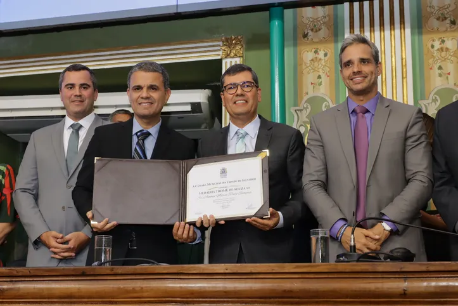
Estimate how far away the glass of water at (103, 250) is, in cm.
195.3
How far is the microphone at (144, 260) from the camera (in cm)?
174.0
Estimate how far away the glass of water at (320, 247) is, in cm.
180.8
